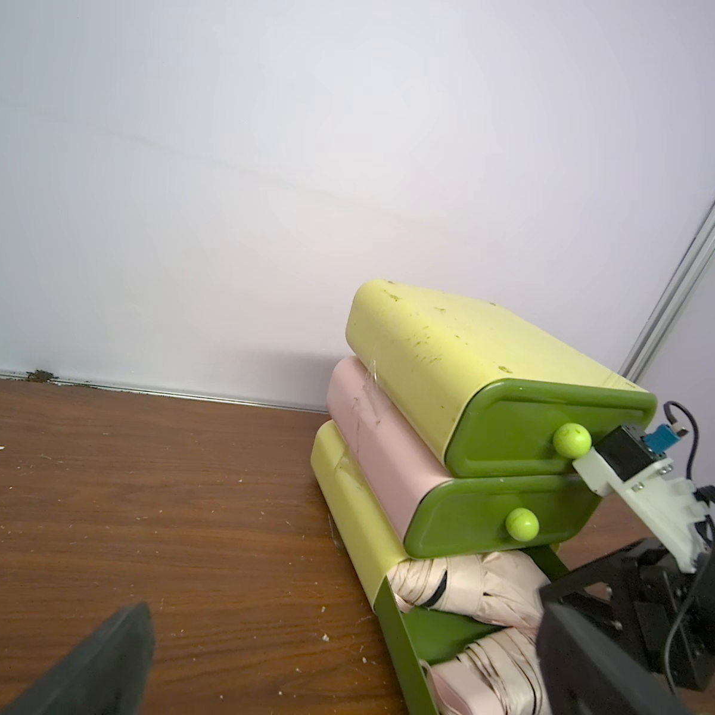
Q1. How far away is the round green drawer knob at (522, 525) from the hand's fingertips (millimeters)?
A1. 255mm

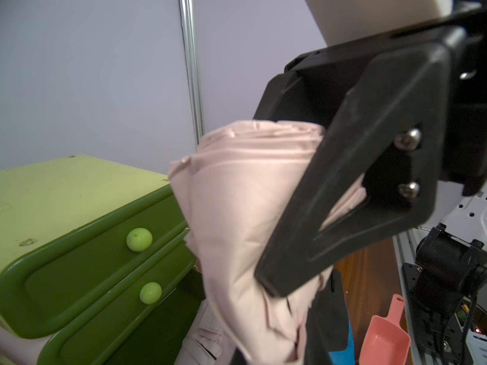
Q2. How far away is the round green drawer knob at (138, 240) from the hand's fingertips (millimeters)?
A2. 184mm

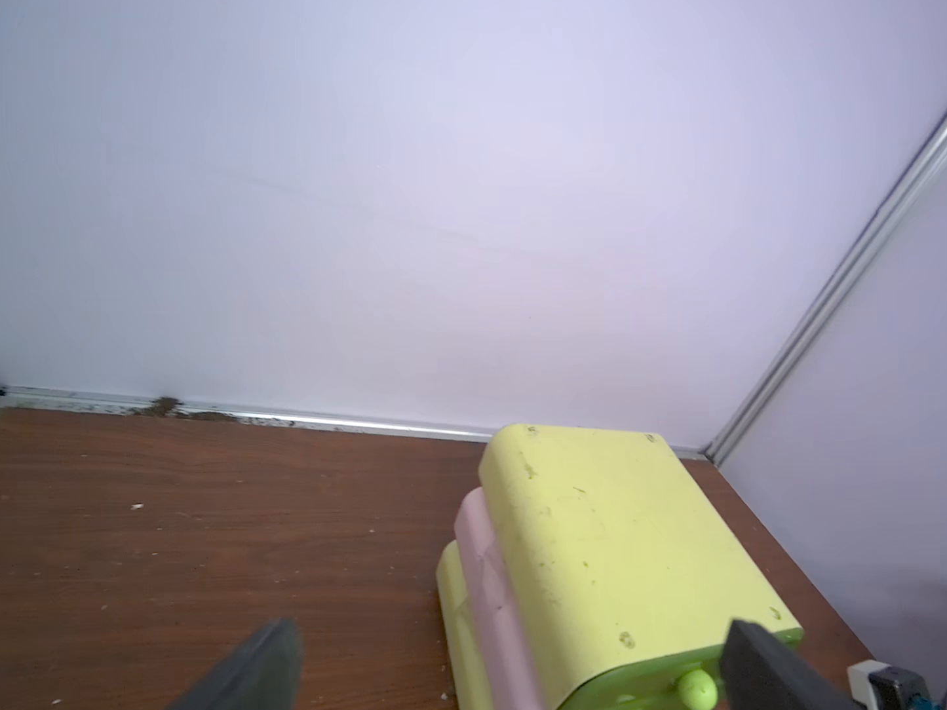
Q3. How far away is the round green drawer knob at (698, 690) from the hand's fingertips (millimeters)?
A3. 260mm

